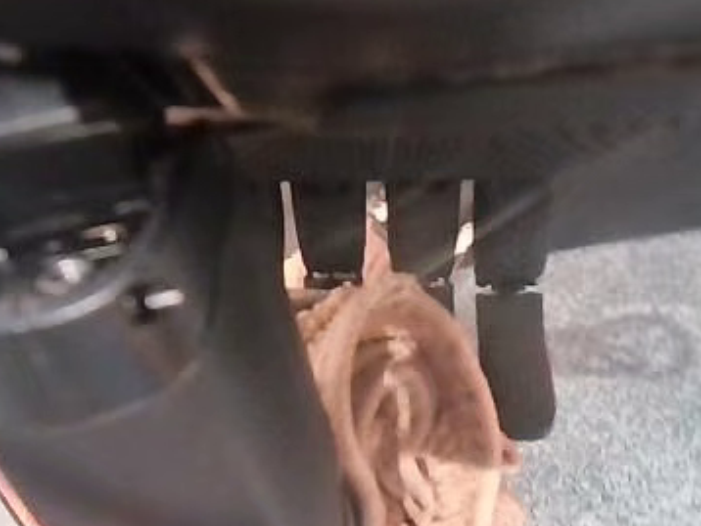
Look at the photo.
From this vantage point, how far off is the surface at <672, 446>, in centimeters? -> approximately 43.0 centimeters
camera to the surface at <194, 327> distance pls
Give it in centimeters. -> approximately 5.5 centimeters
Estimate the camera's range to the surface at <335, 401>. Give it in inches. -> approximately 3.4 inches
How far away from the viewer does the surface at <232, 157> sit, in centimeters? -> approximately 6.3 centimeters
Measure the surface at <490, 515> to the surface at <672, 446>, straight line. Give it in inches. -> approximately 16.4 inches
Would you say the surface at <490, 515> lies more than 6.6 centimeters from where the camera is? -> yes
